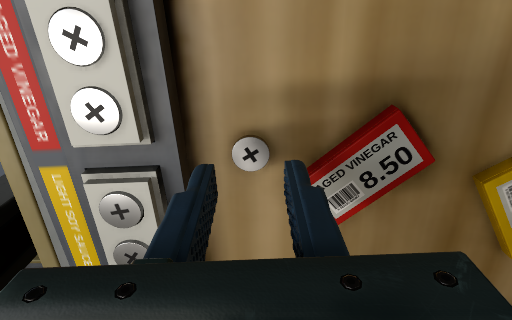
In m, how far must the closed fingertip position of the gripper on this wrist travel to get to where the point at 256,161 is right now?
0.035

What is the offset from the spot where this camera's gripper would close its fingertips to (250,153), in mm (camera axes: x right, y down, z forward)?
(0, -14, 31)

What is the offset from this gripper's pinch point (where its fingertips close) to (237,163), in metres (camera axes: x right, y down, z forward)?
(-0.009, -0.008, 0.034)

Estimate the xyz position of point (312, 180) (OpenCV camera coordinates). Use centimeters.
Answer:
(3.6, 1.3, 19.5)

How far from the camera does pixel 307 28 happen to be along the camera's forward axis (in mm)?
168

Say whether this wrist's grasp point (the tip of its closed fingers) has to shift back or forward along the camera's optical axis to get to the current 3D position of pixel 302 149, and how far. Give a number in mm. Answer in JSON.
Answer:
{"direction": "forward", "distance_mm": 35}

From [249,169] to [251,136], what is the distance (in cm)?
2.3

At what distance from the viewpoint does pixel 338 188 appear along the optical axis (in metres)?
0.197

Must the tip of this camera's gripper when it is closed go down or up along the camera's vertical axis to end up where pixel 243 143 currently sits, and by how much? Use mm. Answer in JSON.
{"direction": "up", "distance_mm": 20}

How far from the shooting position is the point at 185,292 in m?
0.067

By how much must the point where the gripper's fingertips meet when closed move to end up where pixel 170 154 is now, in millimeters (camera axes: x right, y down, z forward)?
(-47, -13, 15)

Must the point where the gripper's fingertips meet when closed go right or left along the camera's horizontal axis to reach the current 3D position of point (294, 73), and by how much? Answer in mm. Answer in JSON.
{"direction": "right", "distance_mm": 26}

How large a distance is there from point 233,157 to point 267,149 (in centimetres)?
2.2

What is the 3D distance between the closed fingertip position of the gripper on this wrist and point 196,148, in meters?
0.053

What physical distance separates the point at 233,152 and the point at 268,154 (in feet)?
0.073

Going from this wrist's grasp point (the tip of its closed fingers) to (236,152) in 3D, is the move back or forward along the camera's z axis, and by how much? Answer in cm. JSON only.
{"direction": "forward", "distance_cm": 3.1}

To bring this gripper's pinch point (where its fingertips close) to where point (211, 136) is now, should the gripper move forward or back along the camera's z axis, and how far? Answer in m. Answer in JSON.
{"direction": "forward", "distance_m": 0.031}

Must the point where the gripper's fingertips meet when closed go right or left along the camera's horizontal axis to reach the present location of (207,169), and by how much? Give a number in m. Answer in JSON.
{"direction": "left", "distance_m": 0.021}

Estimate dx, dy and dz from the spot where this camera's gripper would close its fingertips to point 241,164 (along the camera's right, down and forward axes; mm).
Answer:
(-6, -7, 34)

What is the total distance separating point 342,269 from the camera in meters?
0.071
